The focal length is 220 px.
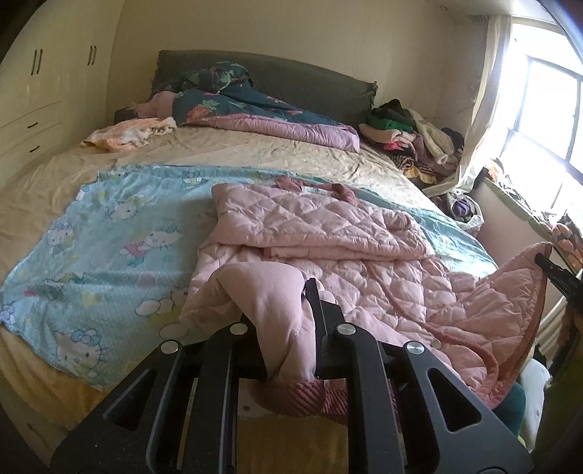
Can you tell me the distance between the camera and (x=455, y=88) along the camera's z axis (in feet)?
5.430

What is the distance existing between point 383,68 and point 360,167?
1753 mm

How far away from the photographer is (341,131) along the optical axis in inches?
52.20

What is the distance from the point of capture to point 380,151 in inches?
66.96

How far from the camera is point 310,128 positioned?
127.4 centimetres

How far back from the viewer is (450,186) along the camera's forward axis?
1.523 m

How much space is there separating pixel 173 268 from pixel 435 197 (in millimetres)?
1922

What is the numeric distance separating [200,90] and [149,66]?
1.166 m

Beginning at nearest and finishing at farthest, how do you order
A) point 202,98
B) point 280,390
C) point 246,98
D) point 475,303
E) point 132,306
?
point 280,390 → point 132,306 → point 475,303 → point 202,98 → point 246,98

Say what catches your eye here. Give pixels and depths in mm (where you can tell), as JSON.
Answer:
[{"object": "blue cartoon sheet", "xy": [109, 247], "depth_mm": 304}, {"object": "window", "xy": [546, 109]}, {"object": "pink quilted jacket", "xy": [328, 255], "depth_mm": 377}]

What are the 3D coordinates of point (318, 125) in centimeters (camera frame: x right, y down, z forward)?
(17.3, -68.2, 130.8)

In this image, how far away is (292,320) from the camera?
7.8cm

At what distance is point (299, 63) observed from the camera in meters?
1.690

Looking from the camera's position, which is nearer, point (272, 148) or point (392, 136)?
point (272, 148)

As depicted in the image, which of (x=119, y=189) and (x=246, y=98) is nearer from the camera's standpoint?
(x=119, y=189)

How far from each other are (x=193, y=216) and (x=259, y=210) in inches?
5.96

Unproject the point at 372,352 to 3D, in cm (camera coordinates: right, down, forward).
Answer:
(2.7, 3.9, 6.3)

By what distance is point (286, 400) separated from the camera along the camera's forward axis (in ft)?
0.198
